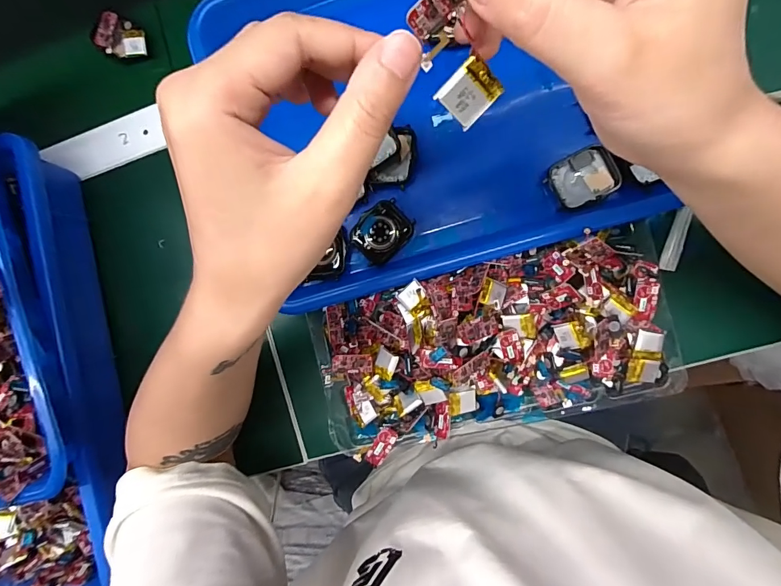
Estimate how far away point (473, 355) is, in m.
0.276
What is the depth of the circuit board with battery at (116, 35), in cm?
36.4
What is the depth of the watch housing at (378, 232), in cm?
30.8
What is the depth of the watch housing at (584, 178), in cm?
29.0
